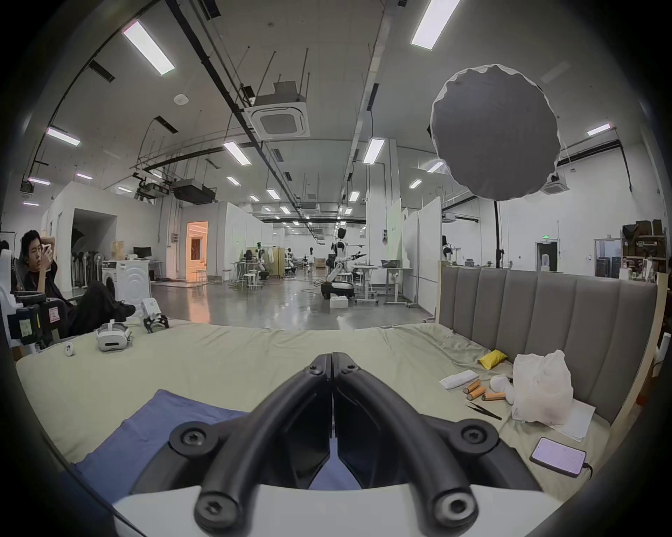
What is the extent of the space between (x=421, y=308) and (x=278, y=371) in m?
3.234

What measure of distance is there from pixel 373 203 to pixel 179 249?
734.1 centimetres

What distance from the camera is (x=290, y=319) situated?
2.912 metres

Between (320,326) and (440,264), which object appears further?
(320,326)

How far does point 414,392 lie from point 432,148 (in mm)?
7530

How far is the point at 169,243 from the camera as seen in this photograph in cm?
565.1

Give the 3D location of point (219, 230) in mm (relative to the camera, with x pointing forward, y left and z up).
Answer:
(6327, 4226, 1378)

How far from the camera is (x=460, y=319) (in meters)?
0.874

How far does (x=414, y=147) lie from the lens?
5787 mm

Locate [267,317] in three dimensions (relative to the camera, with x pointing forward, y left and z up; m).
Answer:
(2.958, 1.074, -0.766)

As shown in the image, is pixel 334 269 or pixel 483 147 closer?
pixel 483 147

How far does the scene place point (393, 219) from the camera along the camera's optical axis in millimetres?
4258

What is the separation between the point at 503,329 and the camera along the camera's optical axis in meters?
0.577

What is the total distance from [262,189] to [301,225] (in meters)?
2.228

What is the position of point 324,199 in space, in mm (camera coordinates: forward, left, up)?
(7905, 492, 2864)

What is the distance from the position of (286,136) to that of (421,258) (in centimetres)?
344.4

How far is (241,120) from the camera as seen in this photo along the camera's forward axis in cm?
293.5

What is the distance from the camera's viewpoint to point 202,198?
19.471ft

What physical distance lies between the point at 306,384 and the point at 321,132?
265.05 inches

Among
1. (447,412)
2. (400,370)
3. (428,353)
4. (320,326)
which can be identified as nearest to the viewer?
(447,412)

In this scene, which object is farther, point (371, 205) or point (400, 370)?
point (371, 205)

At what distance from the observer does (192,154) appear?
3869 mm

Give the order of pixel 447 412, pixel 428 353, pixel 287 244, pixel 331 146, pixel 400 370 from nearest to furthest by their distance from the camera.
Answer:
1. pixel 447 412
2. pixel 400 370
3. pixel 428 353
4. pixel 331 146
5. pixel 287 244
